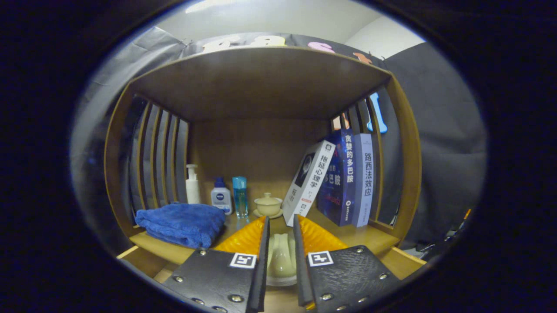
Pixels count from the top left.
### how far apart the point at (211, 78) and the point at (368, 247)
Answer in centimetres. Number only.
49.2

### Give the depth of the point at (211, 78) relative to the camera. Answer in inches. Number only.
8.6

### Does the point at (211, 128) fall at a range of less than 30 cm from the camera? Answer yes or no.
No

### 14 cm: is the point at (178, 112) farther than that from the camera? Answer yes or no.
Yes

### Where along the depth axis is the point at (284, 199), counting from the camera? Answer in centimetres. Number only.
46.3

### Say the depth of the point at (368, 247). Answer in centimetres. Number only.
18.3

